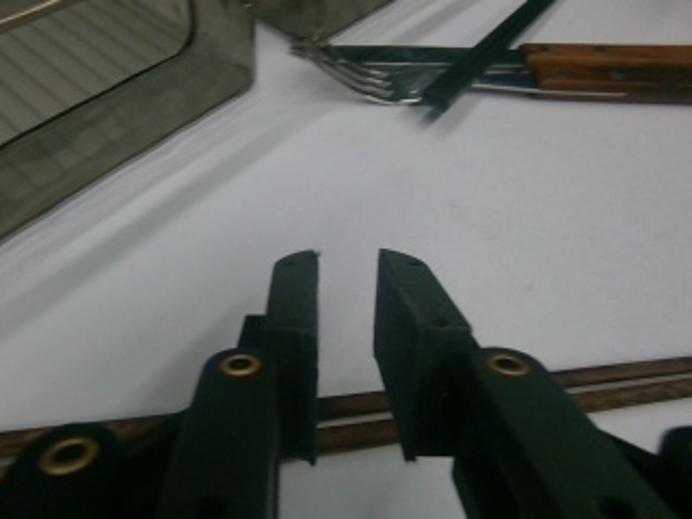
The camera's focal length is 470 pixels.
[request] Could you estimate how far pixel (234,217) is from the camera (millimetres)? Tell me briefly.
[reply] In this image, the depth of pixel (234,217) is roughly 167 mm.
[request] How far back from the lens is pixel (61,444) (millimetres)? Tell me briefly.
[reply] Pixel (61,444) sits 57 mm from the camera.
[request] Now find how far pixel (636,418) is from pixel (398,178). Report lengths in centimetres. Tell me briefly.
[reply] In the real scene, pixel (398,178) and pixel (636,418) are separated by 11.1 cm, point to point.
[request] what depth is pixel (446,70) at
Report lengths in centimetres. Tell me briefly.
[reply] In camera coordinates, pixel (446,70) has a depth of 20.8 cm.
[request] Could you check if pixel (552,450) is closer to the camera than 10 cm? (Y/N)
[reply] Y.
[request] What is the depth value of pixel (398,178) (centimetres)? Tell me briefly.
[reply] Pixel (398,178) has a depth from the camera of 18.7 cm.
